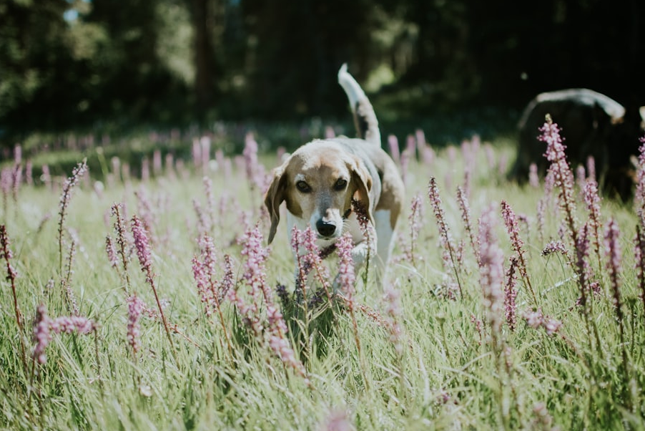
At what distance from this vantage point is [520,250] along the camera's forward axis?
2321mm

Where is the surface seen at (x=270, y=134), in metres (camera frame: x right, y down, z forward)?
(-1.75, -2.75, 15.76)

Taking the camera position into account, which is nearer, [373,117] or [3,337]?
[3,337]

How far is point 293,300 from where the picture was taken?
9.84 feet

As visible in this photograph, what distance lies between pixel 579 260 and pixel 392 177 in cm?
245

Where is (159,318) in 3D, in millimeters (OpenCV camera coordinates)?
(-898, 567, 2573)

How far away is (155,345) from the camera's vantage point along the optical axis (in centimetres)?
261

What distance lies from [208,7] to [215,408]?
2626 cm

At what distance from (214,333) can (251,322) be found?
455mm

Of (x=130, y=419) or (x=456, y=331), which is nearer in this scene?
(x=130, y=419)

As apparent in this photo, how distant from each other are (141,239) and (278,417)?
956mm

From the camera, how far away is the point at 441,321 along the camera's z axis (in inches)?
86.8

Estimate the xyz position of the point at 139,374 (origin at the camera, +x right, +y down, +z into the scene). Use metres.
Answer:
(-0.86, 0.74, 2.20)

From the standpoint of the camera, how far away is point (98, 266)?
160 inches

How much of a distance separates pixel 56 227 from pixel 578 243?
5.52 meters

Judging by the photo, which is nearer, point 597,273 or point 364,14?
point 597,273

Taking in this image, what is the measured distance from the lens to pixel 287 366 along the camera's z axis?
211cm

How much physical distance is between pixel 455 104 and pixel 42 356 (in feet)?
76.3

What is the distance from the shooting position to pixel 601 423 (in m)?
1.82

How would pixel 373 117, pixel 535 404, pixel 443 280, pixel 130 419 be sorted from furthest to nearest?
pixel 373 117, pixel 443 280, pixel 130 419, pixel 535 404

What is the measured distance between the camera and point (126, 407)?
6.52ft

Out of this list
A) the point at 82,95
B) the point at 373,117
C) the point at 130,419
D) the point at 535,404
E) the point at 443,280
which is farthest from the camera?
the point at 82,95

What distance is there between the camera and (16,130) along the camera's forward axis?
23.7 meters
